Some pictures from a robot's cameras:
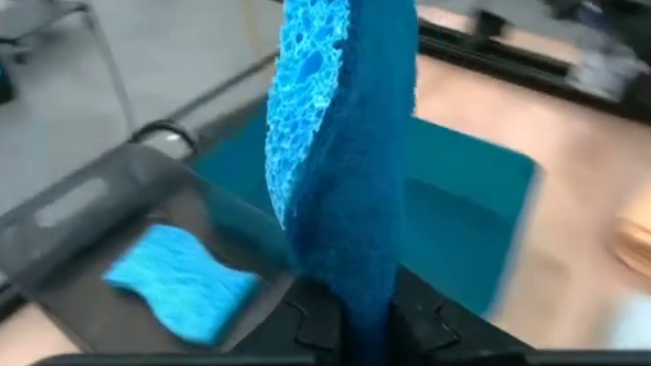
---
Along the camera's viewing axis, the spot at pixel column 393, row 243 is 8.3 cm out.
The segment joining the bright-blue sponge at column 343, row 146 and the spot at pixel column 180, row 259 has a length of 28.4 cm.
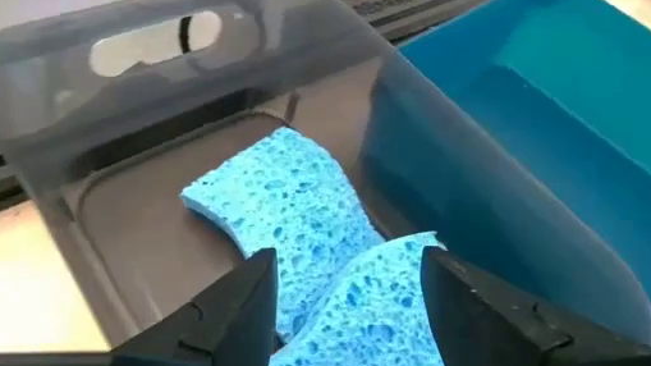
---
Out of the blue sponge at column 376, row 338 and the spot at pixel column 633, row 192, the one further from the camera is the spot at pixel column 633, row 192.
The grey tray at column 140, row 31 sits 16.1 cm from the camera.
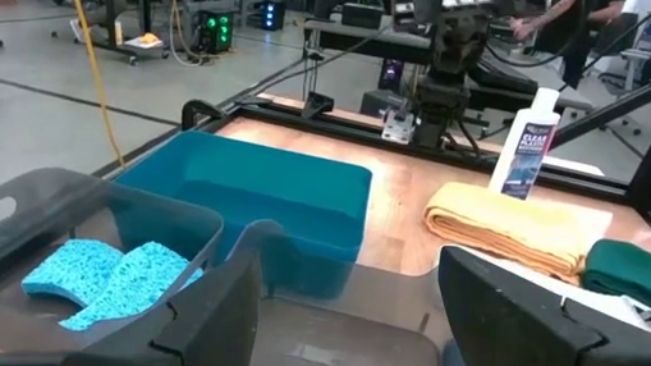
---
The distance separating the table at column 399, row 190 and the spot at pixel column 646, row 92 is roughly 40.0 cm.
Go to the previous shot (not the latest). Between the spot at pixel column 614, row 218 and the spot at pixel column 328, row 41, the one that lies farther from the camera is the spot at pixel column 614, row 218.
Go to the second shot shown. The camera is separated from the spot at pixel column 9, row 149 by 13.5 cm.
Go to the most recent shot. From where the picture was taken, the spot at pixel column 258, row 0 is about 532.6 cm away.
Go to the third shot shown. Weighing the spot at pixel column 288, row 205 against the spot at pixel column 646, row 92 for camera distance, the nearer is the spot at pixel column 288, row 205.
